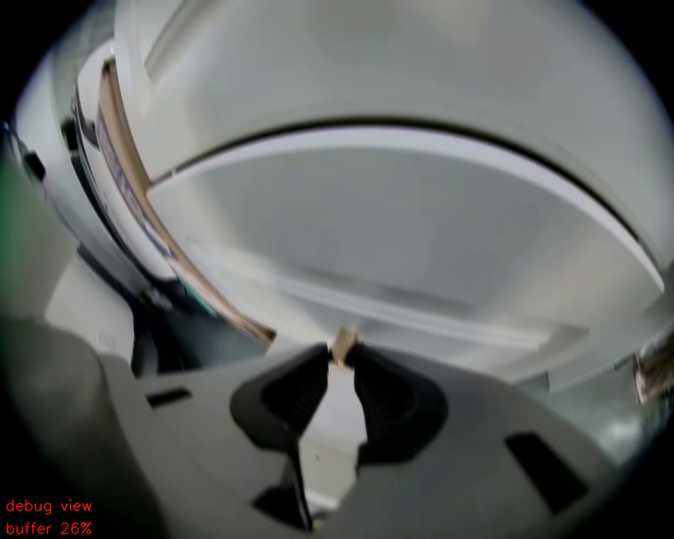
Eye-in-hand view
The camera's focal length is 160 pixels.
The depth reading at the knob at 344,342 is 10.8 centimetres.
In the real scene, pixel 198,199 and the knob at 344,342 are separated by 13.5 centimetres, point to point.
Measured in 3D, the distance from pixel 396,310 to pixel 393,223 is 5.1 centimetres.
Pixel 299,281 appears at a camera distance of 9.5 centimetres.
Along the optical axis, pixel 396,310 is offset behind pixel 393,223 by 3.4 centimetres.
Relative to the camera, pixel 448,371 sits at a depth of 6.4 centimetres.
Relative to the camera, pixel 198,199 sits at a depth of 7.3 centimetres.
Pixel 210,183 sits 6.1 centimetres from the camera.
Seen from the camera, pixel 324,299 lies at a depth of 9.8 centimetres.
